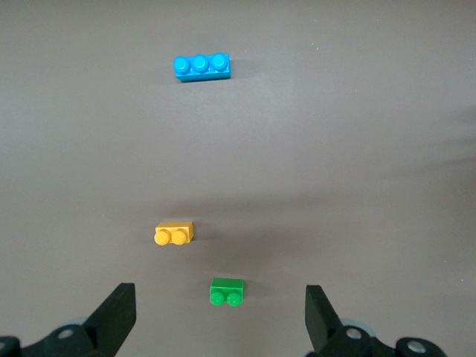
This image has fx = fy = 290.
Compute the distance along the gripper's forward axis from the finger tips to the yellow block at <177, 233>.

The yellow block at <177, 233>: 34.9cm.

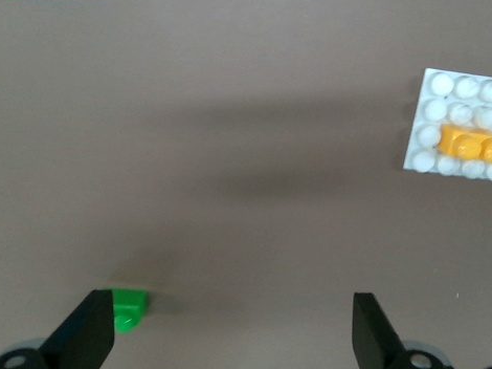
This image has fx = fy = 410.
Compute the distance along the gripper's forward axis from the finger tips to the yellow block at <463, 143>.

The yellow block at <463, 143>: 30.1cm.

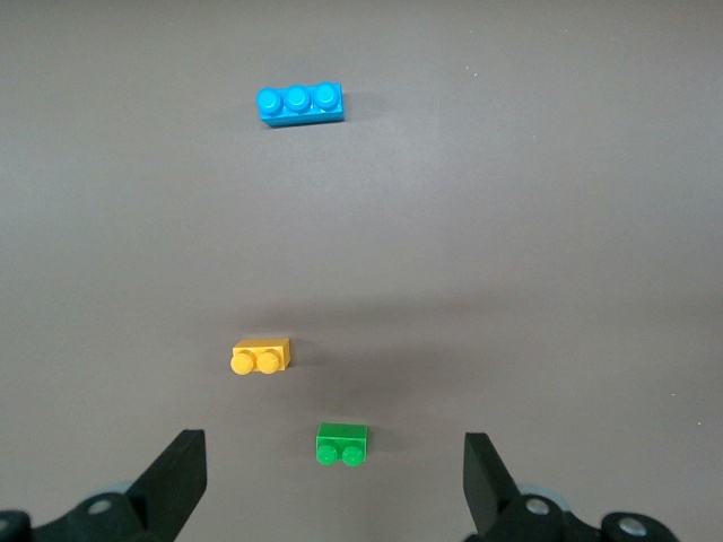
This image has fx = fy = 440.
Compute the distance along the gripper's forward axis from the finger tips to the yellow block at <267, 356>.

The yellow block at <267, 356>: 35.1cm.

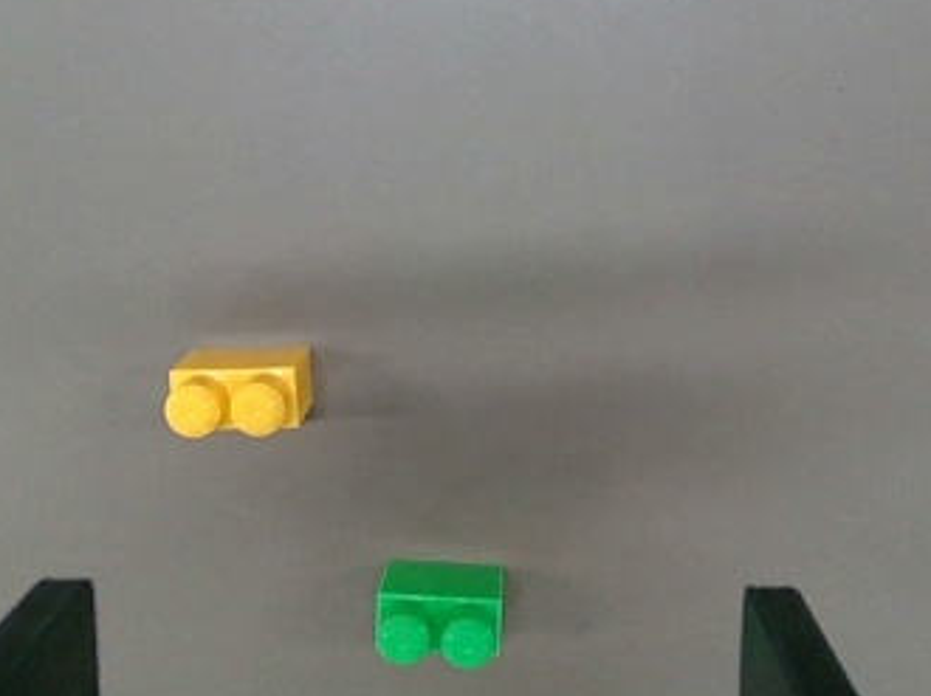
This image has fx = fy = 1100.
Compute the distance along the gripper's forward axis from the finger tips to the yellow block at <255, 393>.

The yellow block at <255, 393>: 35.0cm.

